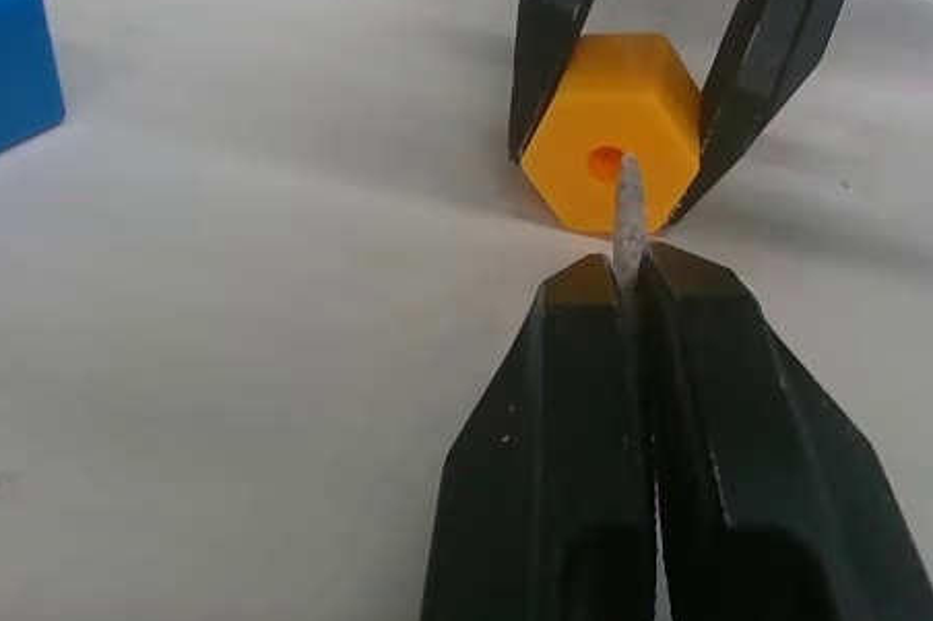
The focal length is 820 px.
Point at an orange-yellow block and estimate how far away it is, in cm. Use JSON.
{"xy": [626, 97], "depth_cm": 13.6}
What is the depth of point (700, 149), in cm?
14.5
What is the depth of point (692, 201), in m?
0.150
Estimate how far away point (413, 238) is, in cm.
14.3
